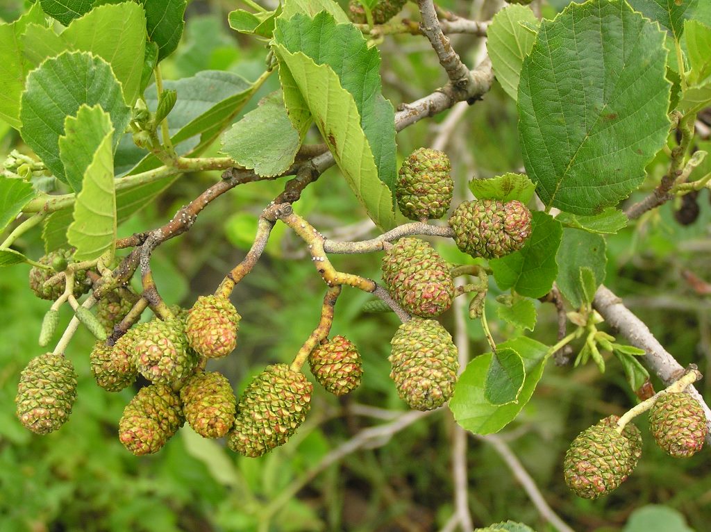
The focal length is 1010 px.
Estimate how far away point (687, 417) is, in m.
0.221
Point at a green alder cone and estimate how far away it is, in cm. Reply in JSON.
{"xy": [423, 364], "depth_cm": 21.2}
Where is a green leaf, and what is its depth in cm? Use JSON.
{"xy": [350, 77], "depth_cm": 23.8}
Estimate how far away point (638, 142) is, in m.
0.224
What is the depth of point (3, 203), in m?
0.234
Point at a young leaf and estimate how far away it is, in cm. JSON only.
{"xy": [341, 131], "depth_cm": 22.2}
